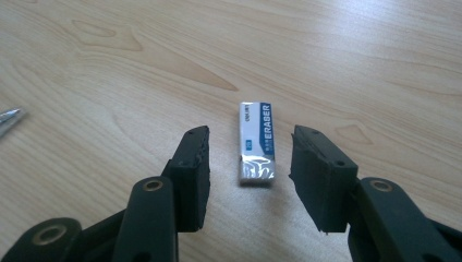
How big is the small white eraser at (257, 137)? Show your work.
Physical size ≈ 4.4 cm
Endpoints: (257, 102), (257, 182)
Size in pixels = 182 − 102 = 80 px
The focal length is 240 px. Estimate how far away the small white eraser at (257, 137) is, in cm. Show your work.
Depth = focal length × physical size / size in pixels = 240 × 4.4 / 80 = 13.2 cm
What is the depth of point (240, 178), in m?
0.12
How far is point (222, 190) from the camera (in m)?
0.12
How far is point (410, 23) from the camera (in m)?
0.18
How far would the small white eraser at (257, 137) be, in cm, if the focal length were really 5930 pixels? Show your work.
Depth = focal length × physical size / size in pixels = 5930 × 4.4 / 80 = 326.2 cm
